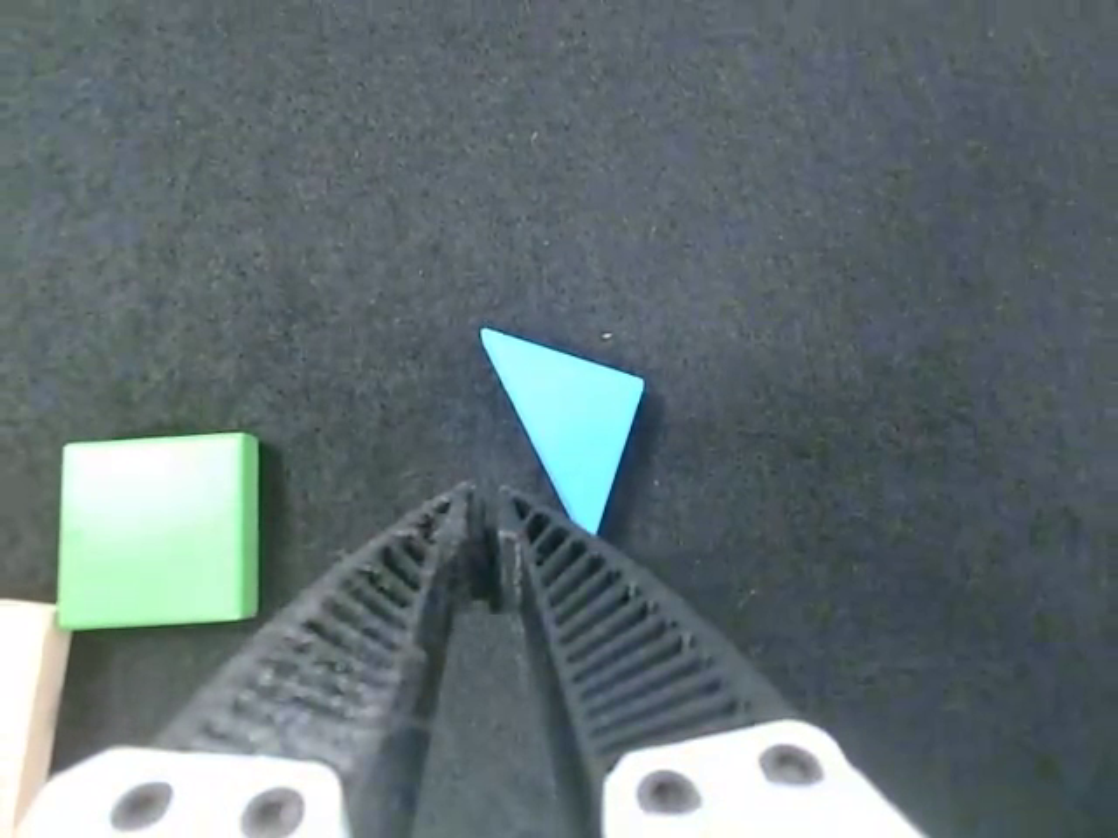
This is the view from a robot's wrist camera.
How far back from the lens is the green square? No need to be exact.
6 inches
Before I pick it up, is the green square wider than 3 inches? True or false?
false
